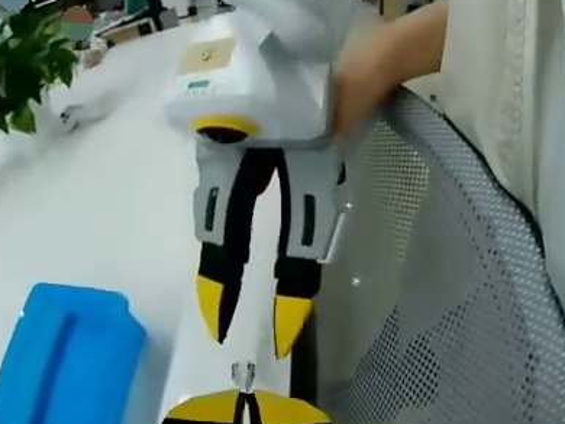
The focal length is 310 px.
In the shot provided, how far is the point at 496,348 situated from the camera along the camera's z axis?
11.8cm

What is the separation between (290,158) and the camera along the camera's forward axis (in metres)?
0.16

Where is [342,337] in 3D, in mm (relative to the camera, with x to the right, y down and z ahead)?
(52, 104, 237)

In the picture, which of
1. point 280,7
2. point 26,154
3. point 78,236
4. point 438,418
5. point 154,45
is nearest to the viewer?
point 280,7

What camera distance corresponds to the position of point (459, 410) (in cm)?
12.4

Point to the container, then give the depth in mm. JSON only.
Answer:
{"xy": [61, 375], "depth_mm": 200}

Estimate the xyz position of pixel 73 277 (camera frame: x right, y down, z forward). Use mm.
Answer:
(-240, 71, 286)

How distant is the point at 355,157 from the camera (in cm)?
26.7

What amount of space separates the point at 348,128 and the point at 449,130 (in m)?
0.07

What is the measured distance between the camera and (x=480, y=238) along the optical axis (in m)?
0.14

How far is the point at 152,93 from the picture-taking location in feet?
2.09

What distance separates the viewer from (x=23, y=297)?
266 mm

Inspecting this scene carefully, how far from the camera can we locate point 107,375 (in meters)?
0.17

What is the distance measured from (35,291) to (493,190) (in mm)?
362

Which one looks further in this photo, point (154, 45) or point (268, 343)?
point (154, 45)

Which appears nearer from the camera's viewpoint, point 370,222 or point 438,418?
point 438,418

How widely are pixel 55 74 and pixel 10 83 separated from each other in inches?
4.70

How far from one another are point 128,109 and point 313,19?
0.63 meters
